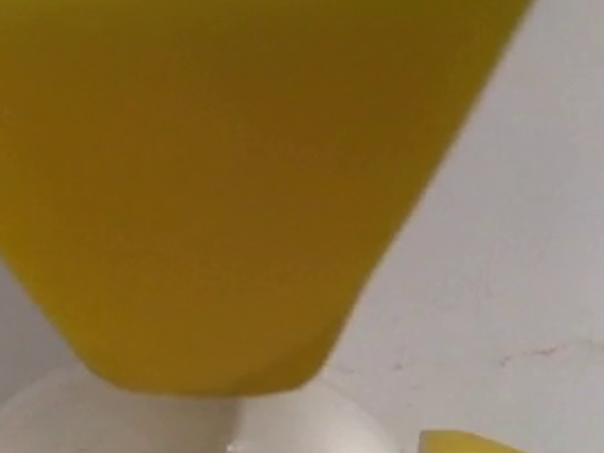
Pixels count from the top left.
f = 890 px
Operator: Please identify which of the point at column 370, row 294 and the point at column 332, row 413 is nearest the camera.
a. the point at column 332, row 413
b. the point at column 370, row 294
Robot: a. the point at column 332, row 413
Operator: Can you estimate how far the point at column 494, row 424 is from the point at column 332, row 413?
a. 14.5 centimeters
b. 31.2 centimeters
Robot: a. 14.5 centimeters
Operator: Need depth of the point at column 440, row 357 from the camera.
a. 22.4 centimeters
b. 12.6 centimeters
Robot: a. 22.4 centimeters
Operator: is the point at column 303, row 100 further away than 1.7 centimeters from cam
a. Yes
b. No
Robot: a. Yes
Operator: What's the range from the camera to the point at column 508, row 98?
a. 24.3 centimeters
b. 13.5 centimeters
Robot: a. 24.3 centimeters
